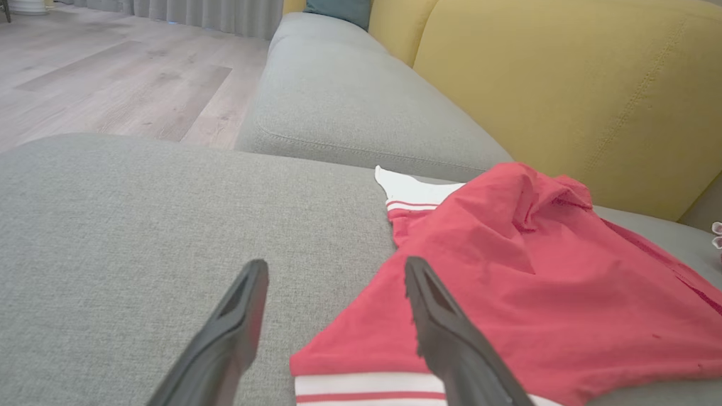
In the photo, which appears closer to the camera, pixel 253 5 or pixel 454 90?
pixel 454 90

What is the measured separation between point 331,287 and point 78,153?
30.5cm

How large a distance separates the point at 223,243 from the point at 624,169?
2.286ft

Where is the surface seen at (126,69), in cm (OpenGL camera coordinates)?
(-121.0, 69.6, -175.2)

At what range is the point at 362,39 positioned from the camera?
173.1cm

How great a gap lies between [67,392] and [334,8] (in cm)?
270.6

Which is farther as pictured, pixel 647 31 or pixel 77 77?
pixel 77 77

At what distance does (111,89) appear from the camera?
1.472m

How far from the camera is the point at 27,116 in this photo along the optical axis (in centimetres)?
109.6

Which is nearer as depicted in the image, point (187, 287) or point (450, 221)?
point (187, 287)

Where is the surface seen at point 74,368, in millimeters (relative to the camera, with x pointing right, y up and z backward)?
(-143, -82, -152)

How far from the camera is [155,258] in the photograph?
0.735 ft

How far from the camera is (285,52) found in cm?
114.3

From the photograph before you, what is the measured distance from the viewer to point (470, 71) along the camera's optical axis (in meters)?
1.079

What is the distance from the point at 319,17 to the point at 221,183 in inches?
90.99

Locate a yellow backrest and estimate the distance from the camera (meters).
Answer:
(589, 89), 0.663 meters

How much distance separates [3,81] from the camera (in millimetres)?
1300

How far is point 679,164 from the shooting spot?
65.2 centimetres
